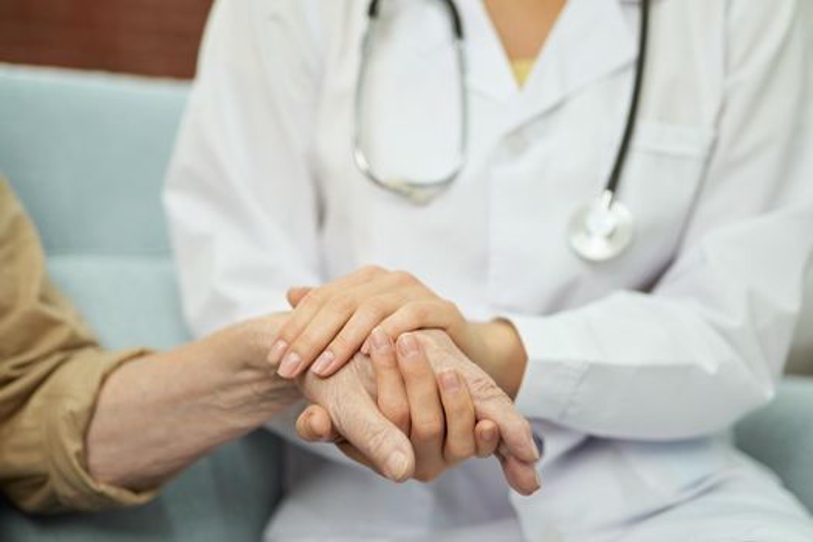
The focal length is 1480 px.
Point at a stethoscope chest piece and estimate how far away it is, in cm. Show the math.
Pixel: (601, 229)
Opposite edges: (579, 256), (621, 203)
Apparent span = sqrt((621 - 579)^2 + (256 - 203)^2) = 68 px
Real span: about 4.5 cm
Distance = focal length * real span / apparent span = 1480 * 4.5 / 68 = 97.9 cm
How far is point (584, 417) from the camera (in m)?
0.947
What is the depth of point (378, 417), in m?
0.778
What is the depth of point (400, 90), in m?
1.028
